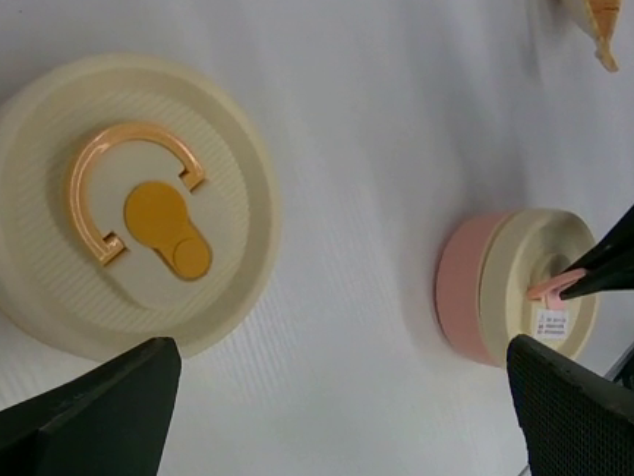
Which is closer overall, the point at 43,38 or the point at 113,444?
the point at 113,444

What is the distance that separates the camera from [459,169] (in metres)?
0.42

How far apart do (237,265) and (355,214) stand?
134 millimetres

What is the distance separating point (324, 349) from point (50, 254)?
18.9cm

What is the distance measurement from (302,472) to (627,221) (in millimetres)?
248

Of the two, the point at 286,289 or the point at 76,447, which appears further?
the point at 286,289

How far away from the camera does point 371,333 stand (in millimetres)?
369

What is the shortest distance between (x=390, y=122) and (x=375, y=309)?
0.406 feet

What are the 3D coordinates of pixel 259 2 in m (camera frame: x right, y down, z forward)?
(-0.031, -0.128, 0.322)

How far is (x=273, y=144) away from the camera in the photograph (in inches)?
12.81

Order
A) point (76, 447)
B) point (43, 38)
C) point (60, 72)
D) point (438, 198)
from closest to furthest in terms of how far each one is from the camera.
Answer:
point (76, 447), point (60, 72), point (43, 38), point (438, 198)

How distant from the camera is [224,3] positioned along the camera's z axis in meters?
0.31

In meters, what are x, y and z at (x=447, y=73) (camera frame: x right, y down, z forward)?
(0.094, -0.118, 0.418)

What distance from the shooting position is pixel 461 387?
16.76 inches

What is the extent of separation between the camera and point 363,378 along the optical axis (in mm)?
365

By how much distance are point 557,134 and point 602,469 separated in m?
0.47

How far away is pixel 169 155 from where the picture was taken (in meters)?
0.22

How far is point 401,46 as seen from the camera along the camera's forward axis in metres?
0.39

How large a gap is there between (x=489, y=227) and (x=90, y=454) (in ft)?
1.11

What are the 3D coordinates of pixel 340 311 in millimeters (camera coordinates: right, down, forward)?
(15, 46, 354)

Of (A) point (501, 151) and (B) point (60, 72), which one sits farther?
(A) point (501, 151)

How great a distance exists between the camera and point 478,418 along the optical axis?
43.7 centimetres

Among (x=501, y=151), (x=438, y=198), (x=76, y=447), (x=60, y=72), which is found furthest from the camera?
(x=501, y=151)
